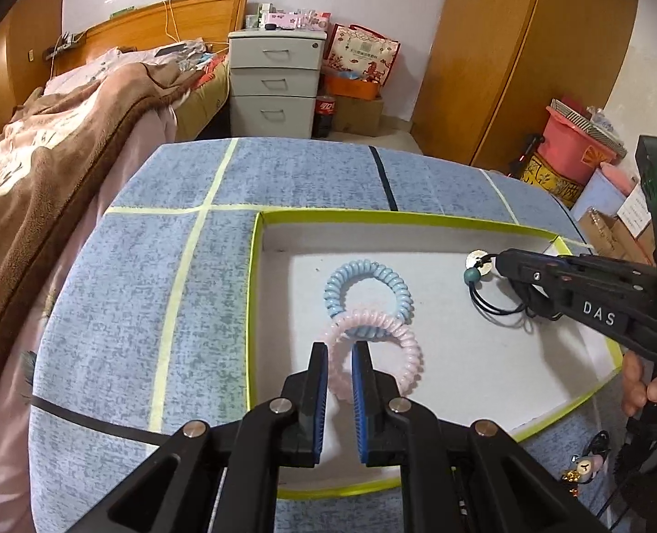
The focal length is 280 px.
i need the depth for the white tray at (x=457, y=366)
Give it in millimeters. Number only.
149

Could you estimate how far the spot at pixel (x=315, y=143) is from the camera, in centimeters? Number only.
29.2

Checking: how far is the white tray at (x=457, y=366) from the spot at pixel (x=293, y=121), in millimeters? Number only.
1269

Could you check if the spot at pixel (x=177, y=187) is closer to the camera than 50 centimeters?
yes

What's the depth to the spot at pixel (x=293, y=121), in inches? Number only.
45.8

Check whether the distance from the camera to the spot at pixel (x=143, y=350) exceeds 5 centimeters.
yes

